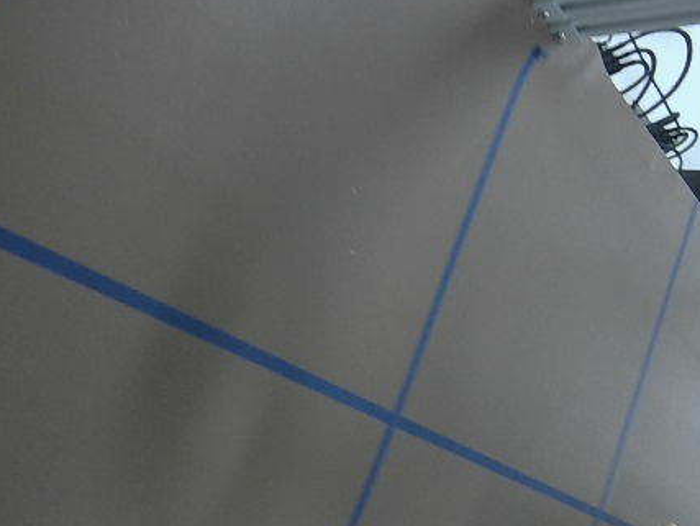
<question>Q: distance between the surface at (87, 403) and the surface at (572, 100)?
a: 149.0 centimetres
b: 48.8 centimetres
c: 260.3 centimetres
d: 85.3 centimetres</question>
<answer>b</answer>
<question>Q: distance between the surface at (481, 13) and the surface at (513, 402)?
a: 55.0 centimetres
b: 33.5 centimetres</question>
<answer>b</answer>
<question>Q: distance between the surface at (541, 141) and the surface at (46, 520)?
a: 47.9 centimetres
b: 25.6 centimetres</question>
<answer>a</answer>
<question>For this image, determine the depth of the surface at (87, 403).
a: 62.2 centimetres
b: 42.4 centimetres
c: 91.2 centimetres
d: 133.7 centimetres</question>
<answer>b</answer>
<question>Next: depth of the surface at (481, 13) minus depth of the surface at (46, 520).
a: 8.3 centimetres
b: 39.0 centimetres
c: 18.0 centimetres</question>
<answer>c</answer>
